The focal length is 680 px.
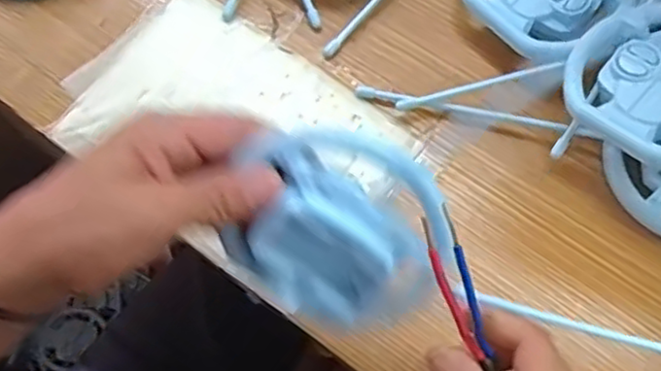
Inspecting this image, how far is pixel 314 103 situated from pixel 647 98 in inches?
7.45

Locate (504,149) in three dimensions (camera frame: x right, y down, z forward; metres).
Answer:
(0.105, -0.022, 0.415)

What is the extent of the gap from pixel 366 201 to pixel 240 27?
0.21 m

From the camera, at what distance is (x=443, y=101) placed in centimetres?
41.7

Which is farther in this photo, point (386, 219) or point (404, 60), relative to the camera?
point (404, 60)

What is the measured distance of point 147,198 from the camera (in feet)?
0.89

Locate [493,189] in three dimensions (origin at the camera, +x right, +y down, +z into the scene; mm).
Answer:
(96, 3, 403)

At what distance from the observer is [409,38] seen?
45.6 cm

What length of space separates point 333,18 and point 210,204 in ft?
0.71

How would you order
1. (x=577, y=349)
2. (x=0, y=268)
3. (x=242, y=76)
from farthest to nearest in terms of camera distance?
(x=242, y=76) > (x=577, y=349) > (x=0, y=268)

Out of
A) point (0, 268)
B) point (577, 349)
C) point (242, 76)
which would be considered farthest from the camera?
point (242, 76)

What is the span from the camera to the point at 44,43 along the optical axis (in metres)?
0.45

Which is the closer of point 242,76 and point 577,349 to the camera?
point 577,349

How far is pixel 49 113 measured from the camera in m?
0.43

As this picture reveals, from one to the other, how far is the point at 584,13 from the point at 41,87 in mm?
339

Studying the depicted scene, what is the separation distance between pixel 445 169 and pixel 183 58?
0.584 feet

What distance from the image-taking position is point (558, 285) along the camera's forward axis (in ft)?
1.25

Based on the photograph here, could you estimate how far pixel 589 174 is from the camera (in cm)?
40.6

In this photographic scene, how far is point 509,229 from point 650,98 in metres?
0.10

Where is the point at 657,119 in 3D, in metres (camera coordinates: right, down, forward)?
(0.174, -0.035, 0.366)

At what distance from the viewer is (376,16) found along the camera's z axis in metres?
0.46

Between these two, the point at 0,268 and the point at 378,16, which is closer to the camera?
the point at 0,268

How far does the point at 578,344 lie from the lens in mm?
366
